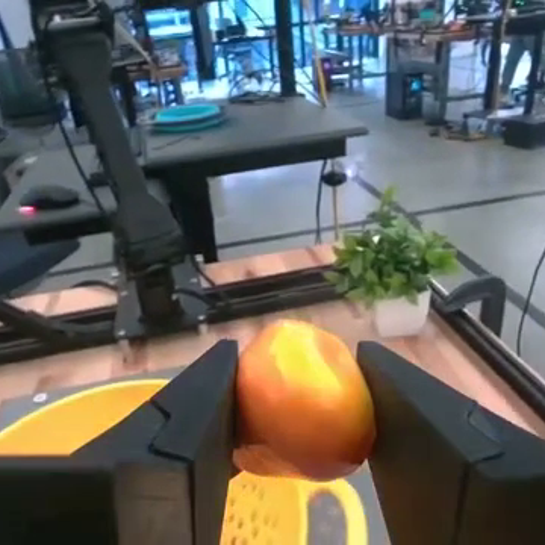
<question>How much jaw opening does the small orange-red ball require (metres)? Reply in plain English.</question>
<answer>Best guess: 0.025m.</answer>
